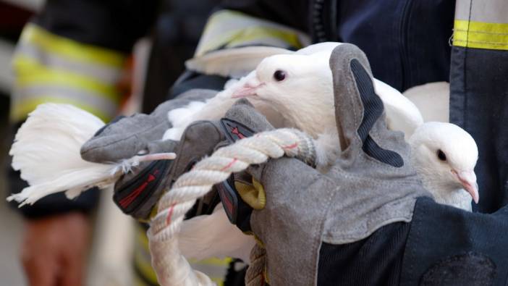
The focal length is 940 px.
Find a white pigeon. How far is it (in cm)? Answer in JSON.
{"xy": [278, 112], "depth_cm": 80.0}
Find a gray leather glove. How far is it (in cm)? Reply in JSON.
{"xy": [149, 141], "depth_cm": 78.3}
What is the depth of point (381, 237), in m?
0.666
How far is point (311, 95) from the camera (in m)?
0.755
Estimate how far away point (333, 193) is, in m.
0.667
